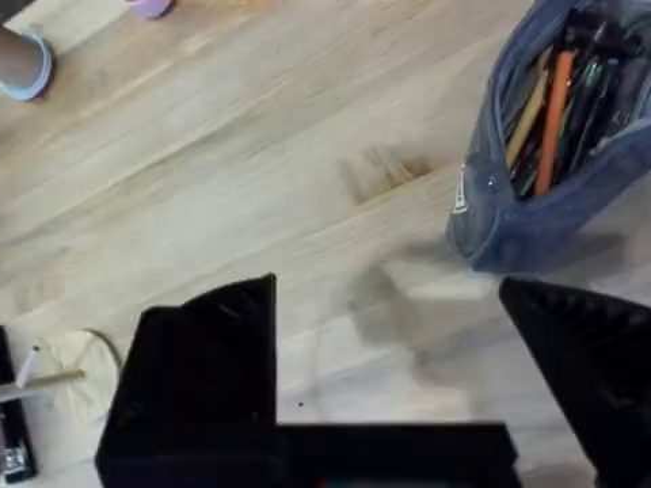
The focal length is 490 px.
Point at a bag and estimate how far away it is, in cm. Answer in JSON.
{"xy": [567, 137], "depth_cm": 37.0}
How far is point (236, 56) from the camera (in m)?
0.517
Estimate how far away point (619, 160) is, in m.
0.330
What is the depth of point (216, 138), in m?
0.519
